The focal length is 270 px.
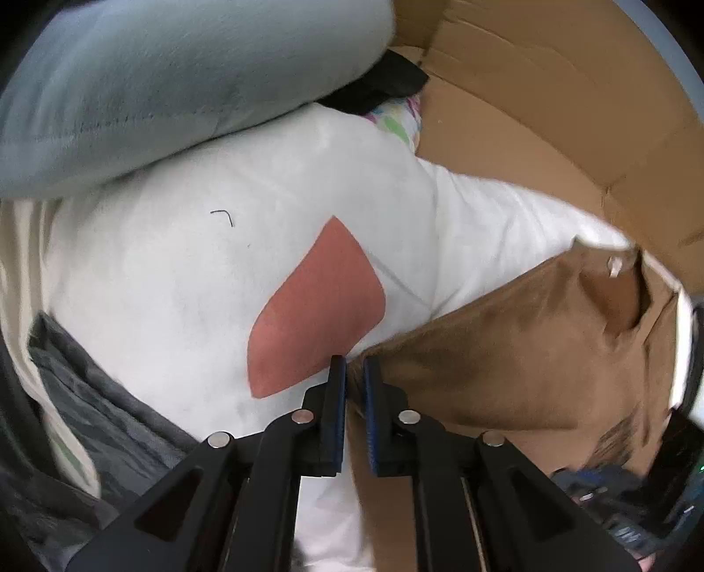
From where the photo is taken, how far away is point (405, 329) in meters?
0.13

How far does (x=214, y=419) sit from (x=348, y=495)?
0.288 ft

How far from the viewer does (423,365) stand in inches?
5.03

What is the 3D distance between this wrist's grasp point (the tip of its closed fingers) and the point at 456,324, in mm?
58

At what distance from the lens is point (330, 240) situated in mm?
99

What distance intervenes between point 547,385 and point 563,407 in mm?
33

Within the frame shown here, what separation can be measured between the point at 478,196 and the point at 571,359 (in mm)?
145

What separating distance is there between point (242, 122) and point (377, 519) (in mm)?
191

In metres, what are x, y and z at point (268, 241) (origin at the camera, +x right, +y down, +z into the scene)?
(-0.028, -0.018, 0.087)

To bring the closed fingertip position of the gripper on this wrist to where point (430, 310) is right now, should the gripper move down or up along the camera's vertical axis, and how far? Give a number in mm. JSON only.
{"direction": "up", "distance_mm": 27}

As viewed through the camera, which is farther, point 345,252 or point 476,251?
point 476,251

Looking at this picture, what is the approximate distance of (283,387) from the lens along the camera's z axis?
0.336ft

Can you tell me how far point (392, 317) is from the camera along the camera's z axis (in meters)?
0.13

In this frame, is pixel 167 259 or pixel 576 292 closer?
pixel 167 259

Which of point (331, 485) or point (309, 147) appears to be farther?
point (331, 485)

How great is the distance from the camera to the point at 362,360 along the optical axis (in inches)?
4.65

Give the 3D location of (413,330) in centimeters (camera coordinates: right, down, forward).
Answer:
(3.0, 1.7, 12.9)

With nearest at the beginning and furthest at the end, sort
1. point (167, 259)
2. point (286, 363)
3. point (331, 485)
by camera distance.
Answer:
point (167, 259) → point (286, 363) → point (331, 485)

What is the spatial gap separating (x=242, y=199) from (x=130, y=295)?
5.9 centimetres

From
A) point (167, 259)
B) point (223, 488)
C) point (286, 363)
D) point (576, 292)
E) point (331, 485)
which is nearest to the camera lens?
point (223, 488)

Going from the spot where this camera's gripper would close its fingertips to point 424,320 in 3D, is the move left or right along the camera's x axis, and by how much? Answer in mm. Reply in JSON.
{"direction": "right", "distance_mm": 38}

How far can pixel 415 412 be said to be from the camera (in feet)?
0.26

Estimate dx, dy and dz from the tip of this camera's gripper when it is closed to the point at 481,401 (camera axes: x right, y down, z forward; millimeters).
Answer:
(74, 26, 5)

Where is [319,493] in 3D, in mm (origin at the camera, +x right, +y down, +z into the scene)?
(-19, 112, 123)

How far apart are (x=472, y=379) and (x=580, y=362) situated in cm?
11.8

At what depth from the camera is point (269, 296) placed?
0.09 metres

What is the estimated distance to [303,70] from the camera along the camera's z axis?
7.1 cm
